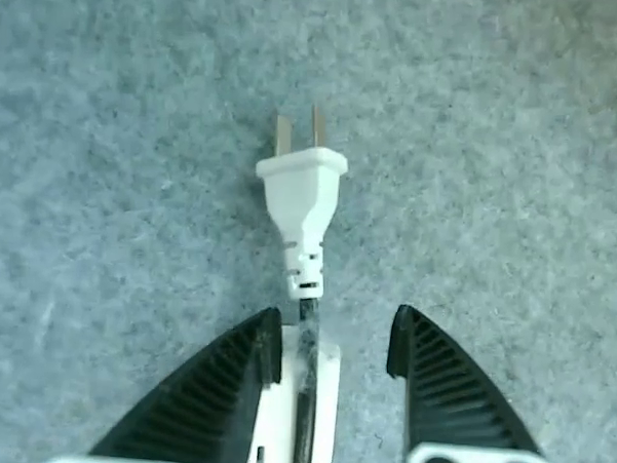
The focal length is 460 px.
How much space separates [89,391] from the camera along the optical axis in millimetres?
131

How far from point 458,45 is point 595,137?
0.07 metres

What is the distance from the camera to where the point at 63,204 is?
12.7 cm

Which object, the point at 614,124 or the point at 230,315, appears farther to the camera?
the point at 614,124

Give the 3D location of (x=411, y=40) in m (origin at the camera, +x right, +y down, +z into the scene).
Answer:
(0.033, -0.062, 0.150)

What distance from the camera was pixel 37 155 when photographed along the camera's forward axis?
0.410ft

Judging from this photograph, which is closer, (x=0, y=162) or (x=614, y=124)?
(x=0, y=162)

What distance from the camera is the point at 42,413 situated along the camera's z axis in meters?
0.13

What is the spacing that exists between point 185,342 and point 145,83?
0.07 meters

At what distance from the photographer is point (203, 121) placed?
0.14 meters

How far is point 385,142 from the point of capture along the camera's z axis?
0.15m

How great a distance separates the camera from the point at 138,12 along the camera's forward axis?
0.13 meters

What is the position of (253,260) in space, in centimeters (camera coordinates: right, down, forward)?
(-1.7, 0.9, 14.1)

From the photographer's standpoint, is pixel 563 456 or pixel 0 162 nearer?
pixel 0 162

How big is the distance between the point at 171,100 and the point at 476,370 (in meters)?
0.11

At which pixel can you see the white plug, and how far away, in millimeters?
(302, 203), 121 millimeters

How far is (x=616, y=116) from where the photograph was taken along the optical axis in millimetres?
172

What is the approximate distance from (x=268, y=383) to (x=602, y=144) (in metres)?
0.15
